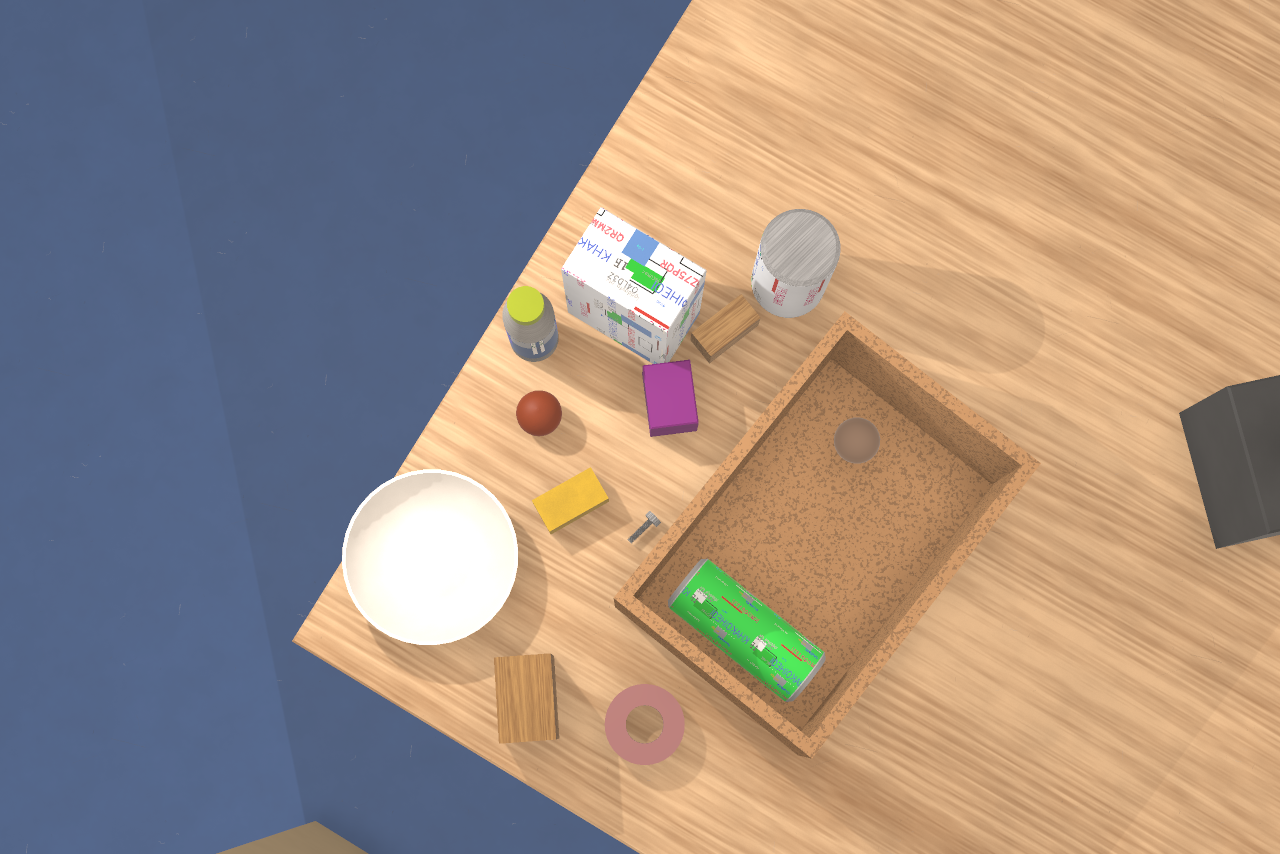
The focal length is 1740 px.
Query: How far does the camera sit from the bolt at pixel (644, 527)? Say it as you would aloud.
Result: Five feet
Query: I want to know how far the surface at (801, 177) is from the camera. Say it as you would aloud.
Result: Five feet
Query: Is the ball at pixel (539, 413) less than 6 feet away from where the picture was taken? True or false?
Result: True
